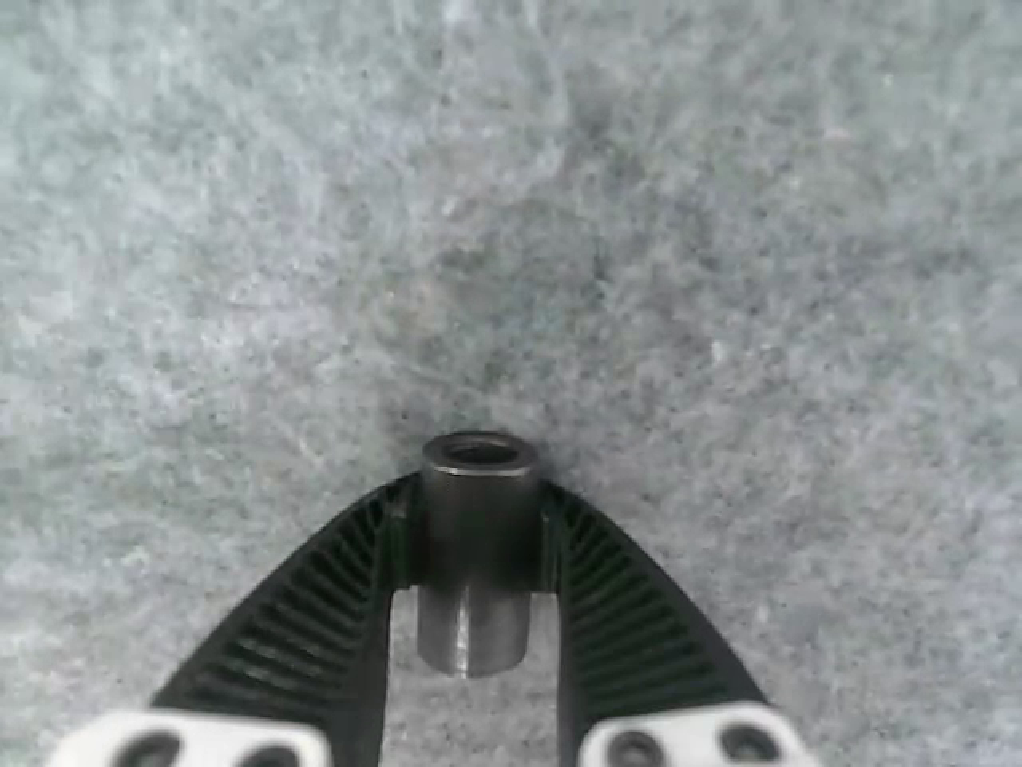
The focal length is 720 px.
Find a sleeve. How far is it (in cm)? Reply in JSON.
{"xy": [476, 560], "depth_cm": 10.8}
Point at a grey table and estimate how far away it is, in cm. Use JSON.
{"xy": [767, 240], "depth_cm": 10.8}
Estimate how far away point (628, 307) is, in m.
0.11
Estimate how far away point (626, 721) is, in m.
0.08
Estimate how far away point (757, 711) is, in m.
0.08
